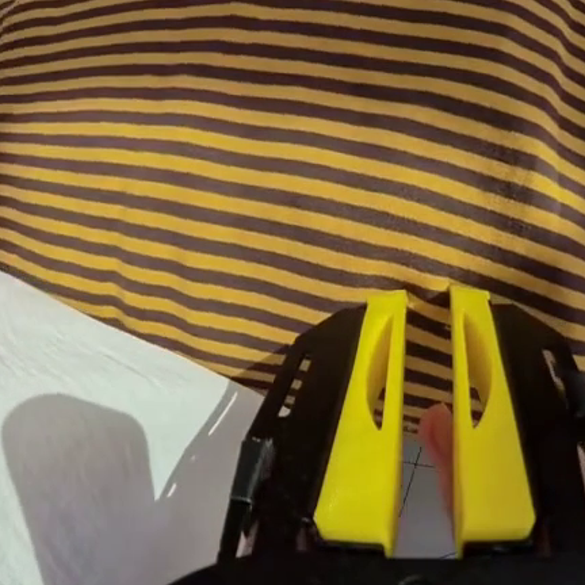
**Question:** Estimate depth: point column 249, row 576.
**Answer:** 2.0 in

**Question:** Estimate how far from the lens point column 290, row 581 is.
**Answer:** 1.9 in

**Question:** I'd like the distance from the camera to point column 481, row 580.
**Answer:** 1.6 in

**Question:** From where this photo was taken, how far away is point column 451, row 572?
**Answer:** 1.7 in

